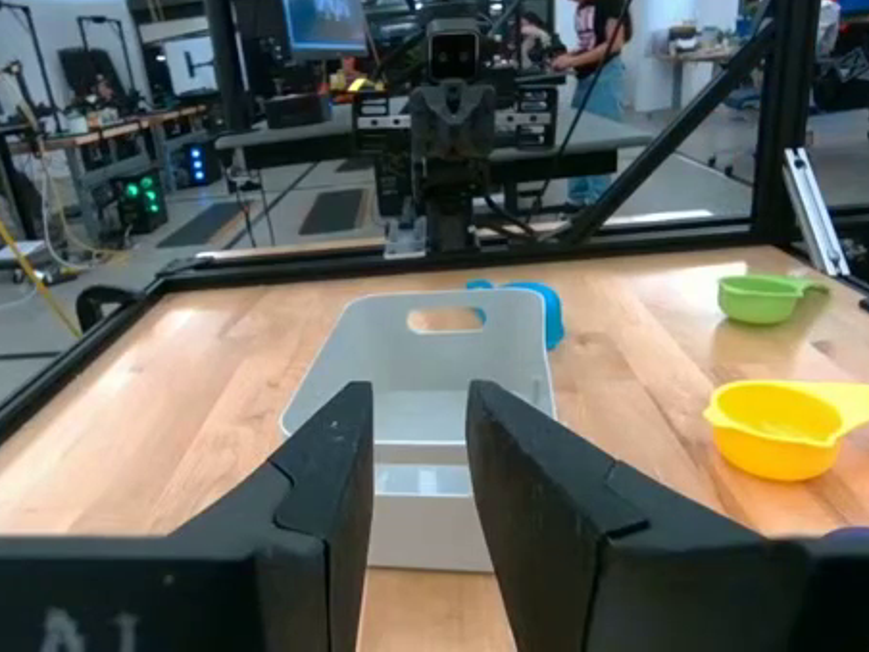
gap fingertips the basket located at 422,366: 35.9 cm
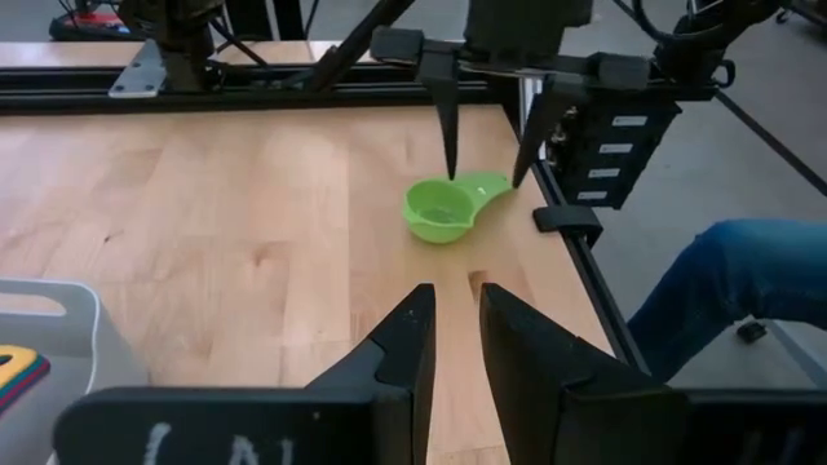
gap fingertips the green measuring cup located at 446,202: 25.1 cm
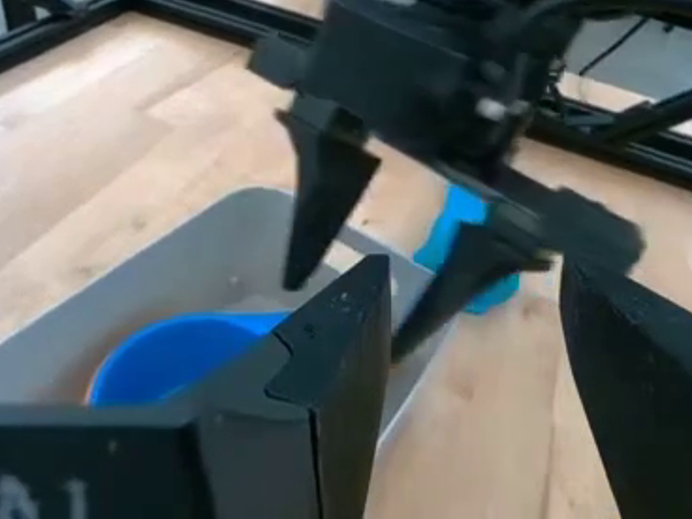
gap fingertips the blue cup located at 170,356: 21.2 cm
